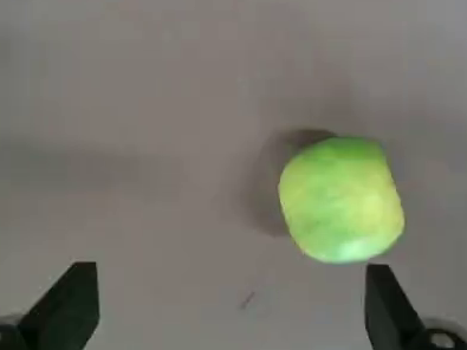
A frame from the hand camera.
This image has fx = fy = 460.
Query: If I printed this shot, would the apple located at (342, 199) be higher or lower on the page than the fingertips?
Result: higher
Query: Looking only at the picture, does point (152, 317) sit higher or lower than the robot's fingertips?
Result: lower
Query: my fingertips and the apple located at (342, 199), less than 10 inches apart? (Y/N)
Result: Y
